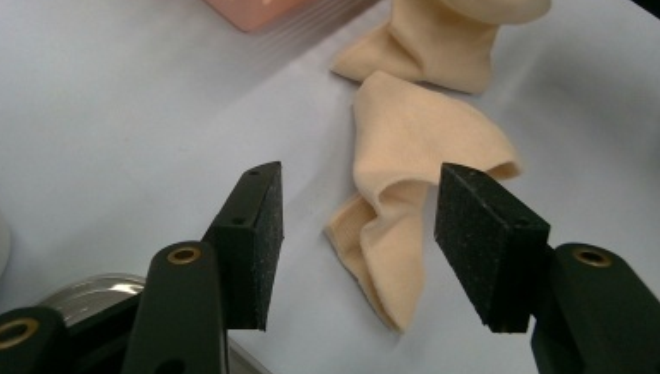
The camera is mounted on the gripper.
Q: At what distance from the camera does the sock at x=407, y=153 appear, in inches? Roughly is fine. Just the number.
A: 7
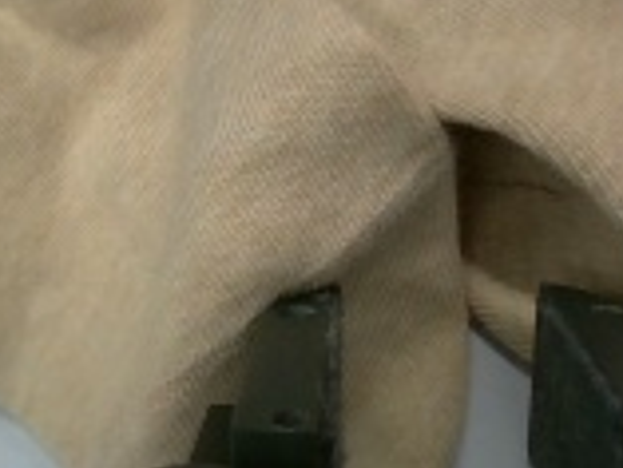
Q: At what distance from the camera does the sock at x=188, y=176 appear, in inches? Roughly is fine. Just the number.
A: 4
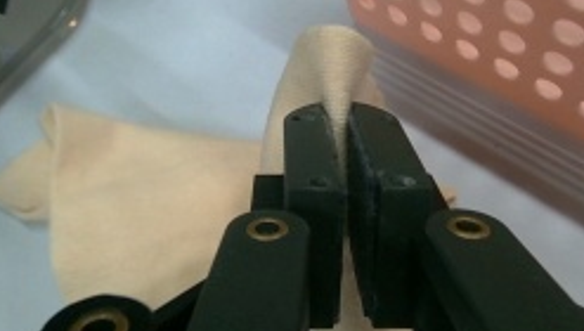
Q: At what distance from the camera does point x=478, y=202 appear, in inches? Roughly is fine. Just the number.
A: 7
